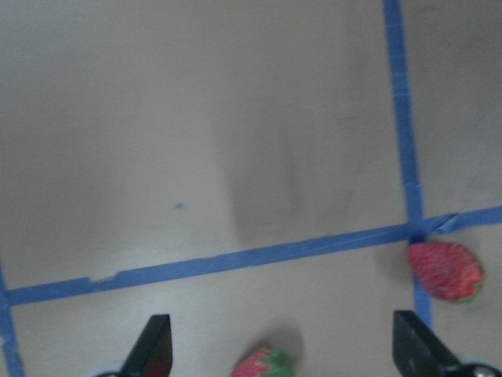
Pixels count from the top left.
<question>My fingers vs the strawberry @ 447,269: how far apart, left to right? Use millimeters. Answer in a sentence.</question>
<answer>Centering the tool tip on the strawberry @ 447,269 calls for a sideways translation of 88 millimeters right.</answer>
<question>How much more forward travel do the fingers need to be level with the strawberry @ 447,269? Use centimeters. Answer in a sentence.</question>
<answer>Only counting the approach direction, the strawberry @ 447,269 is forward of the fingertip plane by 3.0 centimeters.</answer>
